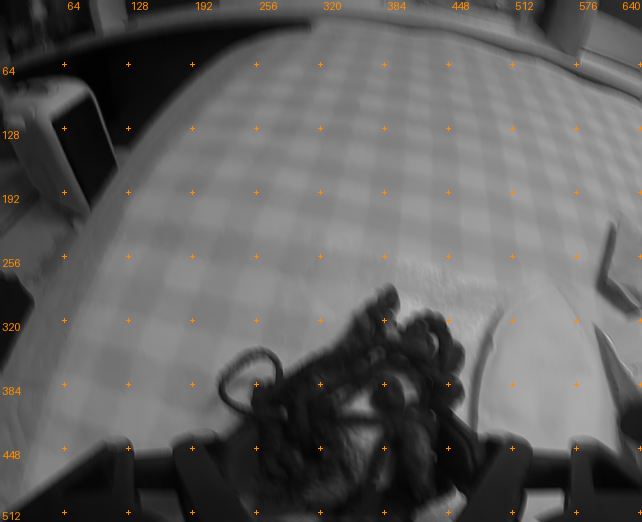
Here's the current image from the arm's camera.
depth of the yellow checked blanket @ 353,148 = 0.274 meters.
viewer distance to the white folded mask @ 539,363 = 0.178 meters.
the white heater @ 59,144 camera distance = 0.446 meters.
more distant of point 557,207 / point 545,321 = Point 557,207.
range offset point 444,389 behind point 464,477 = 0.022 meters.
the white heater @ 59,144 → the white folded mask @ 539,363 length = 0.585 meters.
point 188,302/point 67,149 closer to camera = Point 188,302.
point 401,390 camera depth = 0.113 meters.
